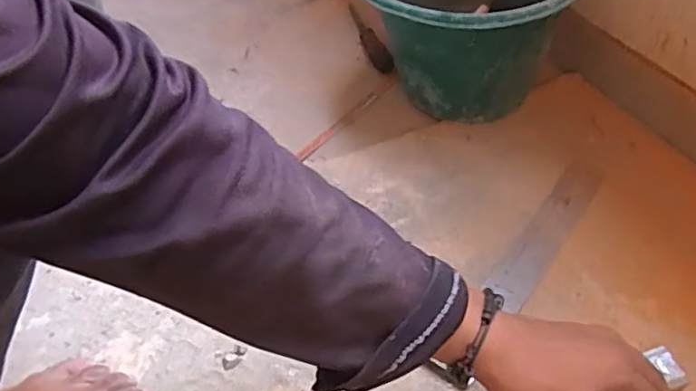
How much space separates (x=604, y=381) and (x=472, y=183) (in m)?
0.33

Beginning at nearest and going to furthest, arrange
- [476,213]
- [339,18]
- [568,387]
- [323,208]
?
[323,208] → [568,387] → [476,213] → [339,18]

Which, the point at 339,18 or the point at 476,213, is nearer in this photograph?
the point at 476,213

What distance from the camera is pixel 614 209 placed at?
24.33 inches

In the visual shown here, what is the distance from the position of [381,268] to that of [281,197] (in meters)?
0.07

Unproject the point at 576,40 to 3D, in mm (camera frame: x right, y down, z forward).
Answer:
(302, -205, 736)

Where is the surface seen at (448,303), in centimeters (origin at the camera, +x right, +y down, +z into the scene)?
(5.9, 6.1, 34.4)

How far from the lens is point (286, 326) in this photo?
1.100ft

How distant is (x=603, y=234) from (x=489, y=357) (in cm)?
29.9

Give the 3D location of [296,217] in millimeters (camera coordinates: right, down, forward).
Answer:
(-24, 10, 307)

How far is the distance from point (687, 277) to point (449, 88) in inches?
12.45

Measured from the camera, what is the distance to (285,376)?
20.57 inches

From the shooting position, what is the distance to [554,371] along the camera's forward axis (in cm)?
35.4

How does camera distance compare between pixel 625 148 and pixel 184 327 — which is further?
pixel 625 148

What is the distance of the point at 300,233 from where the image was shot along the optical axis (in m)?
0.31

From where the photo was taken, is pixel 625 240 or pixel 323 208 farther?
pixel 625 240

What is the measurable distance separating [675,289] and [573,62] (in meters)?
0.35

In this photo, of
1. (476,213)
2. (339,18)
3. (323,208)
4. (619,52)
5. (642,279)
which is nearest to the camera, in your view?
(323,208)

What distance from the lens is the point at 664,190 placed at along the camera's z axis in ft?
2.05

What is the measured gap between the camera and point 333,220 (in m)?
0.32

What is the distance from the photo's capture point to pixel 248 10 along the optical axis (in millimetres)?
953

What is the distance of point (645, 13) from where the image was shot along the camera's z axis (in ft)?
2.09

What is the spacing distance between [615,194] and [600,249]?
8.7 cm
